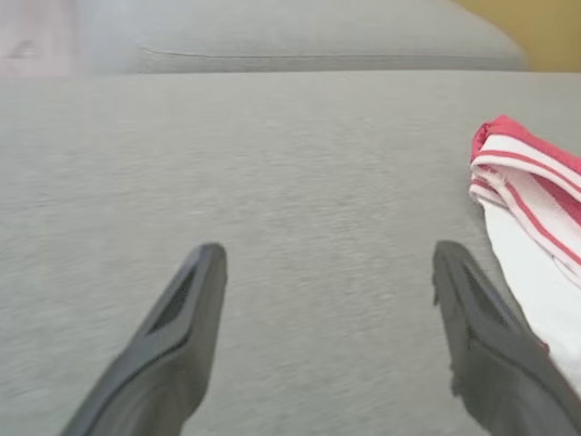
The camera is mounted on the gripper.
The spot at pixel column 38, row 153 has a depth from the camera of 25.6 cm.
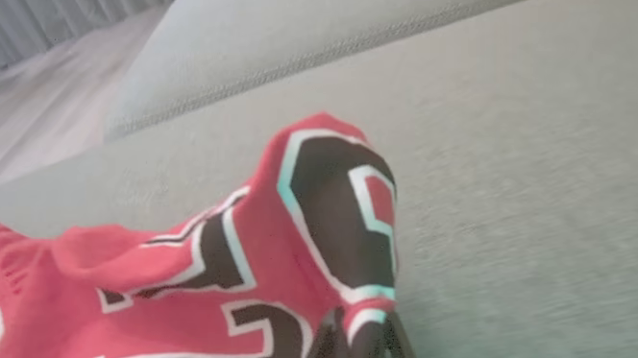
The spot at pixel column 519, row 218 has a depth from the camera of 17.1 cm.
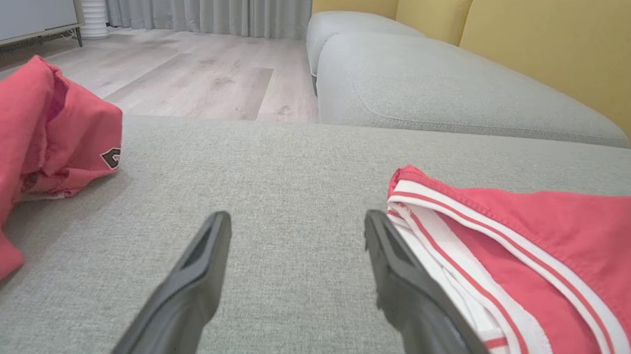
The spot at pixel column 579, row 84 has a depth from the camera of 88.3 cm.
